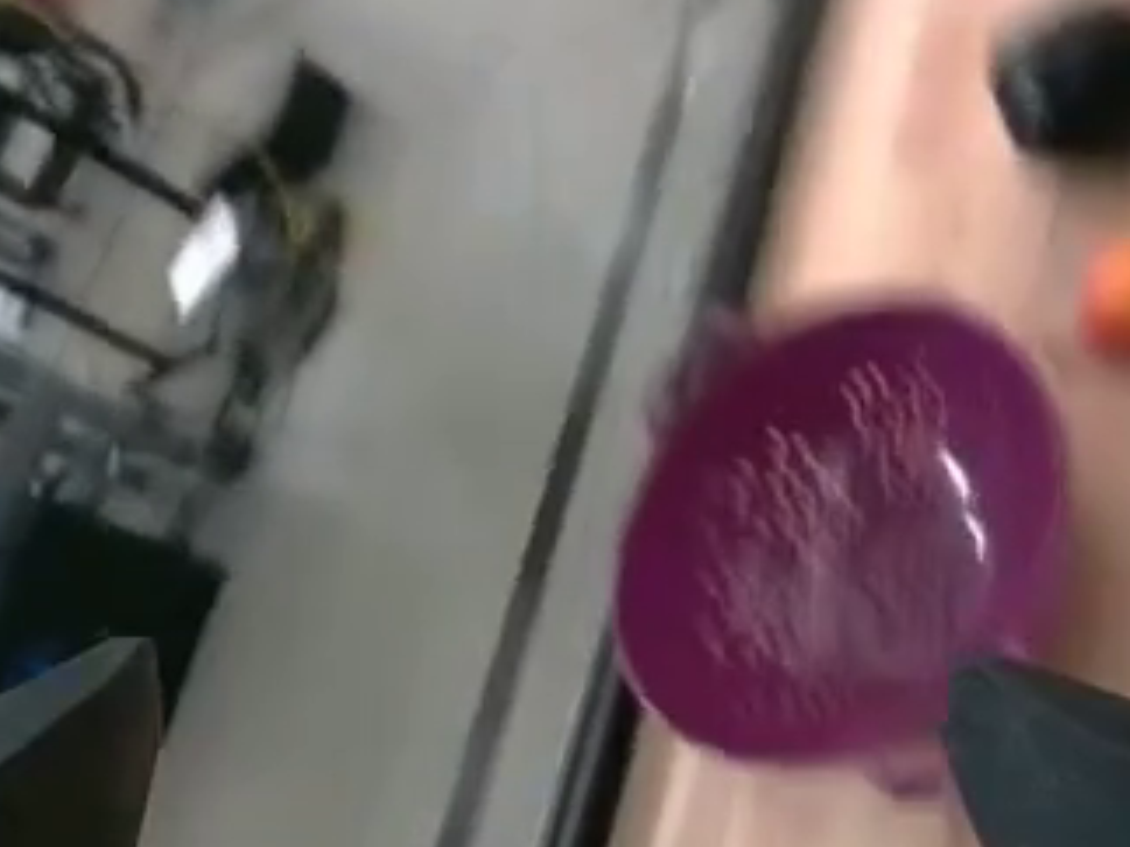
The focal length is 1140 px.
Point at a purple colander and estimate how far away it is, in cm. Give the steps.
Location: (848, 537)
Edge pixels: (800, 766), (892, 303)
Size in pixels = √((892 − 800)² + (766 − 303)²) = 472 px
Real size ≈ 14.6 cm
Depth = focal length × real size / size in pixels = 1140 × 14.6 / 472 = 35.3 cm
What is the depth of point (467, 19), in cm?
304.7
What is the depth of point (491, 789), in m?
1.804
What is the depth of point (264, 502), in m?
2.845
